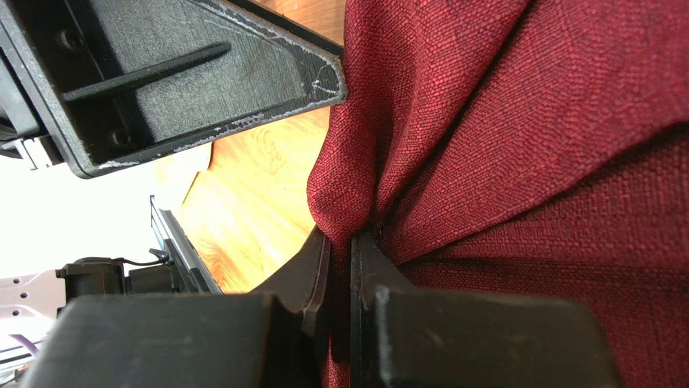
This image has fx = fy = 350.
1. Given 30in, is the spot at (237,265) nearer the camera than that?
yep
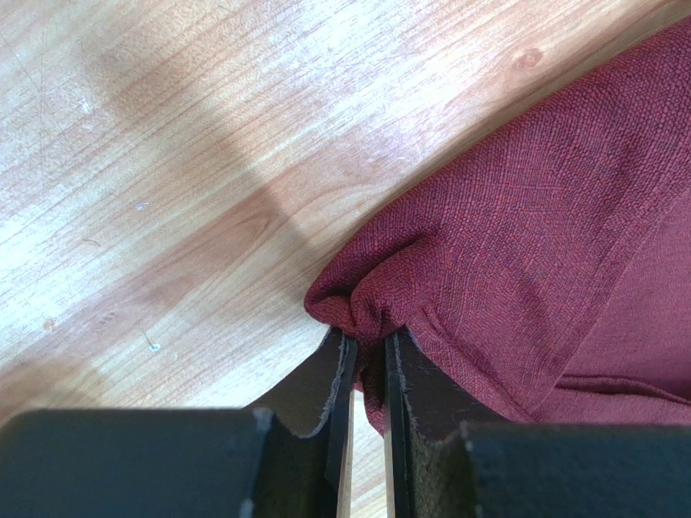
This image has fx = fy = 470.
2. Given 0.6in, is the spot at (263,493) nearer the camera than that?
nope
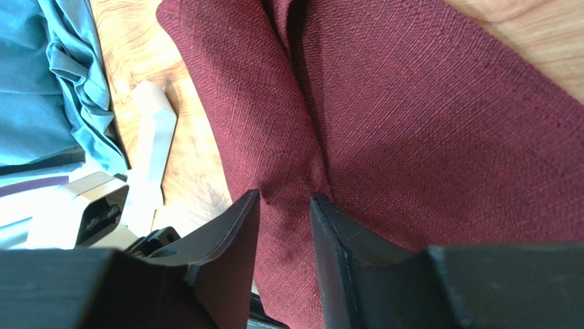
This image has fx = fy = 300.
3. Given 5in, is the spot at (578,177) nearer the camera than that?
yep
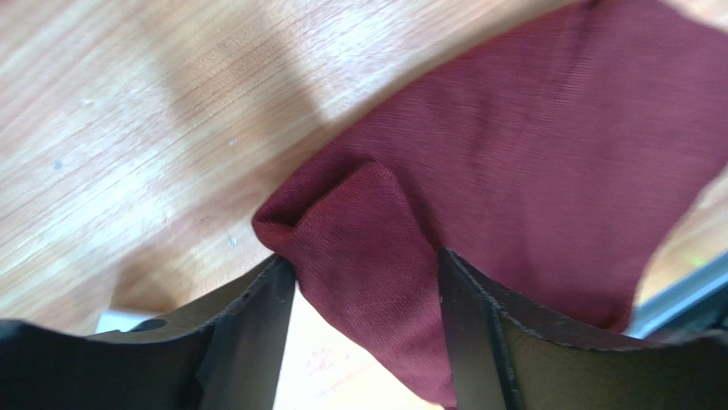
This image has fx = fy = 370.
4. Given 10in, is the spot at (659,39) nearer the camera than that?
yep
